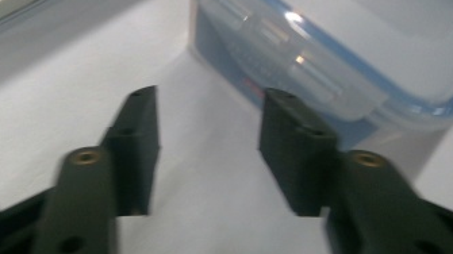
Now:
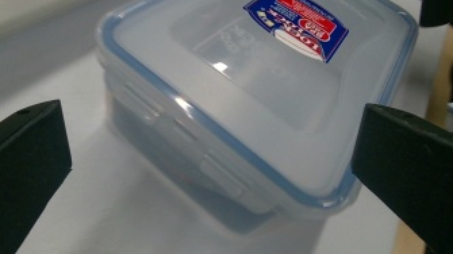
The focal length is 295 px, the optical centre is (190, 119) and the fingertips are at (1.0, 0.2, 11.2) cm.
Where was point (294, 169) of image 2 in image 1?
[400, 73]
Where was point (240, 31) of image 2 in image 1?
out of view
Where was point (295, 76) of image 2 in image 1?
out of view
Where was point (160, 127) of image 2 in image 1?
[247, 32]
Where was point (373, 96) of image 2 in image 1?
out of view
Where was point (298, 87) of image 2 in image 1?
out of view
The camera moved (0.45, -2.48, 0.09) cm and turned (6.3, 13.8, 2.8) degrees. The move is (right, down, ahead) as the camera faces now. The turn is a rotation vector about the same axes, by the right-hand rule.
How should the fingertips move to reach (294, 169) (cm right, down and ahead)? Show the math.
Same point in image 1: (400, 73)
Lens distortion: small
With the camera's turn undone = (400, 73) rotated by (-6.3, -13.8, -2.8) degrees = (304, 102)
Shift in y = 102 - 169 = -67 px
Pixels from centre = 102 - 119 = -17 px
Depth = (focal length × move down - pixels from centre × move ahead) / shift = (295 × (-2.48) - (-17) × 0.09) / (-67) = (-731.6 - (-1.53)) / (-67) = -730.07 / (-67) = 10.9 cm
Right of the camera = (x - centre x) × depth / focal length = (294 - 190) × 10.9 / 295 = 3.8 cm
Down from the camera = (y - centre y) × depth / focal length = (169 - 119) × 10.9 / 295 = 1.8 cm
From the fingertips = (right, down, depth) - fingertips = (3.8, 1.8, 10.9) - (1.0, 0.2, 11.2) = (2.8, 1.6, -0.3) cm
Between the fingers? maybe
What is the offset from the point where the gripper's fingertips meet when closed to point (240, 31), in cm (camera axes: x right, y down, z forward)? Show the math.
Same point in image 1: out of view, so can't triangulate
Depth ≈ 14.3 cm
Right of the camera = (x - centre x) × depth / focal length = (240 - 190) × 14.3 / 295 = 2.4 cm
Down from the camera = (y - centre y) × depth / focal length = (31 - 119) × 14.3 / 295 = -4.3 cm
From the fingertips = (right, down, depth) - fingertips = (2.4, -4.3, 14.3) - (1.0, 0.2, 11.2) = (1.4, -4.5, 3.1) cm
Between the fingers? no
